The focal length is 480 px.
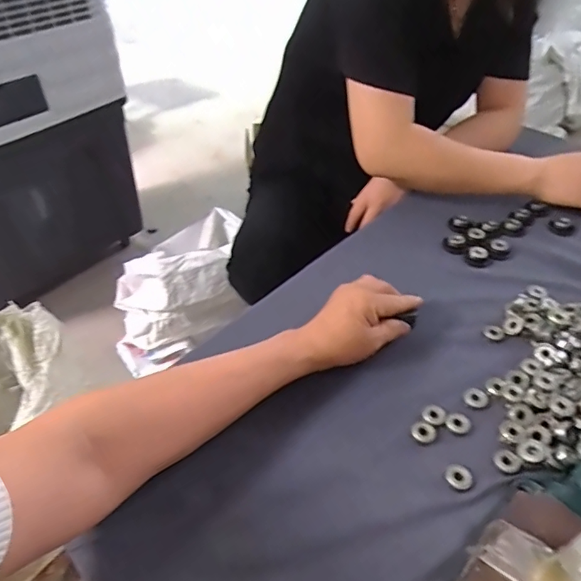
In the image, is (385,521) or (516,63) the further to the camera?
(516,63)

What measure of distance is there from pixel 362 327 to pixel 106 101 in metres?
1.000

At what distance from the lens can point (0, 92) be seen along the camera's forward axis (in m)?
1.021

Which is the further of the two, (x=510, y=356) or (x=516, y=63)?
(x=516, y=63)

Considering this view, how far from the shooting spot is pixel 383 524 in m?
0.375

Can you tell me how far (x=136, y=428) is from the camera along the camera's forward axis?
0.348 m

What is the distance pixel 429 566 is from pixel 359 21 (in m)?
0.725

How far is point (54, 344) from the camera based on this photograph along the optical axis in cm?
47.7

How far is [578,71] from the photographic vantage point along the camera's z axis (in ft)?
6.959

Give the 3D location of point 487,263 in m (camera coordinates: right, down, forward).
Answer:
(0.259, -0.036, 0.626)

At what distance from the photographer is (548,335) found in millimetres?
506

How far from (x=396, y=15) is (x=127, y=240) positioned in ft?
3.517

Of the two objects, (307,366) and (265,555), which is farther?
(307,366)

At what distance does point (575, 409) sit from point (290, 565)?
0.291m

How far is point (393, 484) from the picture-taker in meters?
0.402

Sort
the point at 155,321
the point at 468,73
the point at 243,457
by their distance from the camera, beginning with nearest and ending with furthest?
the point at 243,457
the point at 468,73
the point at 155,321

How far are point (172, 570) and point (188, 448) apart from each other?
0.278 ft

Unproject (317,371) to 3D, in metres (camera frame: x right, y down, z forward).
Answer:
(0.026, 0.078, 0.457)

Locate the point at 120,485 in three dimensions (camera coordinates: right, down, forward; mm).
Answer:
(-121, 139, 339)

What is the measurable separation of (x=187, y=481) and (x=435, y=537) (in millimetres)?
200

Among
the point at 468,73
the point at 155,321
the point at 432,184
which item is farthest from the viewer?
the point at 155,321

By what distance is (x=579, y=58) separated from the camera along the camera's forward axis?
2.118m

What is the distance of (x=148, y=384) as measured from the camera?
0.372 meters
